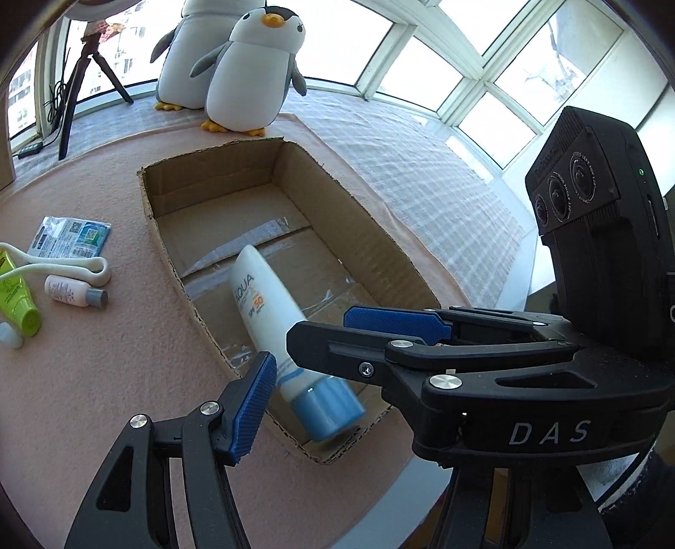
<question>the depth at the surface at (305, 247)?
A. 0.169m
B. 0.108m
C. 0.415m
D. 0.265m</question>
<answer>D</answer>
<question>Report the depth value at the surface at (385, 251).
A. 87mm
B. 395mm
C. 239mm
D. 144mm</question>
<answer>C</answer>
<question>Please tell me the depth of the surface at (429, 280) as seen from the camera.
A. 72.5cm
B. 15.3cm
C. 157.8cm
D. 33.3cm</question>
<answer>D</answer>
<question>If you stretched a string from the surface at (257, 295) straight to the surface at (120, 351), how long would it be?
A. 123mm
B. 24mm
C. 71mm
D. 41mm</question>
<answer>A</answer>
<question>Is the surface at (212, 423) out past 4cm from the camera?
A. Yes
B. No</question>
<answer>A</answer>
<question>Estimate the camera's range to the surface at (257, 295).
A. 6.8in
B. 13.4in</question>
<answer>A</answer>
